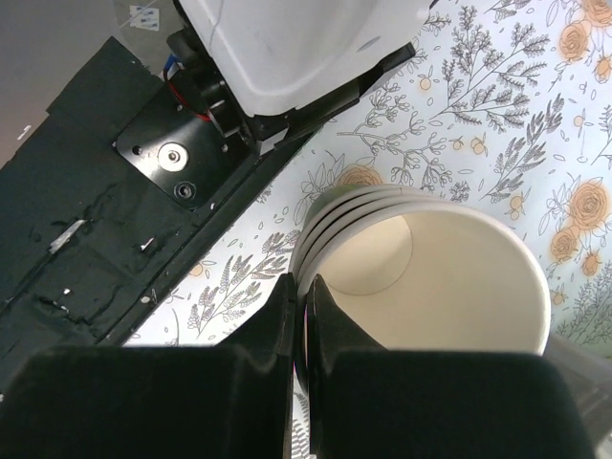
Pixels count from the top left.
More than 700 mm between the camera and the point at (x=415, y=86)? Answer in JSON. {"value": false}
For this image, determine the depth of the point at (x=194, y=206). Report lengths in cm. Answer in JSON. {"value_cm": 27.0}
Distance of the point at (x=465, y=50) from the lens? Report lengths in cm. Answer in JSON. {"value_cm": 29.0}
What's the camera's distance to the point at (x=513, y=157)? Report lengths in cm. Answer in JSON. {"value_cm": 31.4}
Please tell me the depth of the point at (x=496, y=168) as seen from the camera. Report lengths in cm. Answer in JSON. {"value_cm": 31.2}
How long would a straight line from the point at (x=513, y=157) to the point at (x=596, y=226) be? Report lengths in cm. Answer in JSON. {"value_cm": 11.3}
